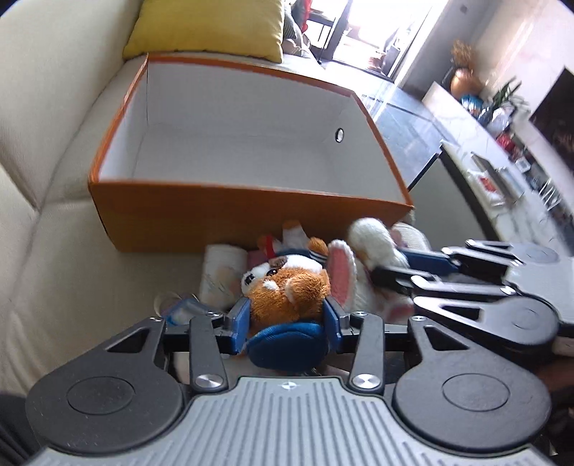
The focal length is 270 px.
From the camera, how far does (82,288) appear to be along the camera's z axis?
0.639 feet

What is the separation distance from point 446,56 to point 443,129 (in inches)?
32.06

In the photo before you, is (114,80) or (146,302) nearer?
(146,302)

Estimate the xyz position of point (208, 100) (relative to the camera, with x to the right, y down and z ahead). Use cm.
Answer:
(-9.4, -17.3, 27.7)

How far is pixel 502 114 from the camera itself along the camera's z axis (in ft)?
4.93

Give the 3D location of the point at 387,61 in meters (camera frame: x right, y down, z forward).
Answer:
(1.039, -1.921, 2.180)

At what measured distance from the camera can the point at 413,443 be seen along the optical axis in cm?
4.1

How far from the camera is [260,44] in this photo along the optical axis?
52.6 centimetres

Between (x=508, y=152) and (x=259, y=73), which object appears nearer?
(x=259, y=73)

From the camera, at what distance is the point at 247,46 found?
0.52 metres

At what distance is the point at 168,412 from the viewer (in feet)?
0.16

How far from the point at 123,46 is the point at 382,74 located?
2542 mm

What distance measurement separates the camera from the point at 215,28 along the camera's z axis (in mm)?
474

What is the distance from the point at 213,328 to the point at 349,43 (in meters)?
3.12

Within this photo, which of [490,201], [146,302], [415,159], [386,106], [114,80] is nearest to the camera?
[146,302]

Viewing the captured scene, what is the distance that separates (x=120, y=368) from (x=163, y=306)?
168mm

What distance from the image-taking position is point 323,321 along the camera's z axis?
0.13 m

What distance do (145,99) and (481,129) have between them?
233.0 cm

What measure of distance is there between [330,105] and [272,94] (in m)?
0.08

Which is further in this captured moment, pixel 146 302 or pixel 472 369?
pixel 146 302

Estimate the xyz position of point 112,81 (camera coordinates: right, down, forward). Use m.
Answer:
(-0.341, -0.321, 0.370)

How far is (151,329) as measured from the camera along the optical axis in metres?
0.08

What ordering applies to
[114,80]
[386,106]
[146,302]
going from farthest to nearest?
[386,106], [114,80], [146,302]
